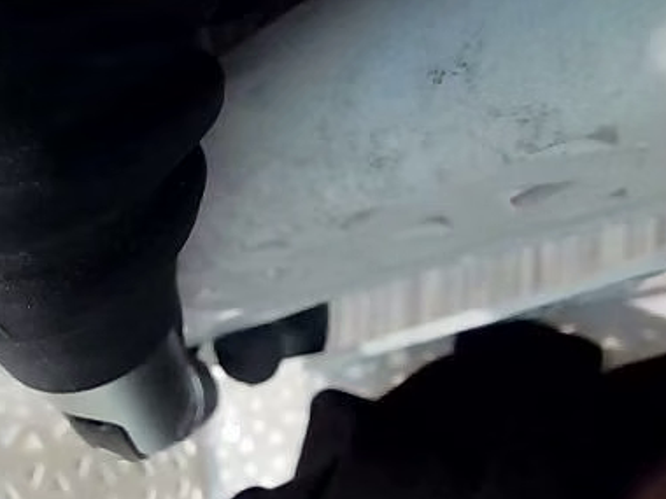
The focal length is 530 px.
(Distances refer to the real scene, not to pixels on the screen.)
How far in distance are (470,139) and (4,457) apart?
0.556 feet

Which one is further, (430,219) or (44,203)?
(430,219)

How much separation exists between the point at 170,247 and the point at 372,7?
3.9cm

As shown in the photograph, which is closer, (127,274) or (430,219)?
(127,274)

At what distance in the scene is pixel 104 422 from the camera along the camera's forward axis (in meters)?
0.084

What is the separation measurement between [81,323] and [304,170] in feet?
0.122

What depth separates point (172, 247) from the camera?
66mm

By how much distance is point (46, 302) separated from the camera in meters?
0.060

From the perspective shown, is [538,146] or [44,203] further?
[538,146]

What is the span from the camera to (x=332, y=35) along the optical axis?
0.067 metres

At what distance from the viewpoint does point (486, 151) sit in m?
0.075

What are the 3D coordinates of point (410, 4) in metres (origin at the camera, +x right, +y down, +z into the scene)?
(0.009, -0.029, 0.066)

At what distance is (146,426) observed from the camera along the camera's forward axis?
0.087m

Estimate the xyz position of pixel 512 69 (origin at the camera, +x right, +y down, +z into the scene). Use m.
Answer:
(0.021, -0.022, 0.069)

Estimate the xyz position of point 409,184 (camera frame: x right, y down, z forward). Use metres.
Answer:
(0.011, -0.009, 0.078)

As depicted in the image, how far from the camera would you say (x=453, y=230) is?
9.4 centimetres

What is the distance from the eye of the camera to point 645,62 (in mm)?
70

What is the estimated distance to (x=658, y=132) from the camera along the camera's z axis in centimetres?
8.0

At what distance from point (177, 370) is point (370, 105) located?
0.052 metres

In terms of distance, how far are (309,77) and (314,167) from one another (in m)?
0.013
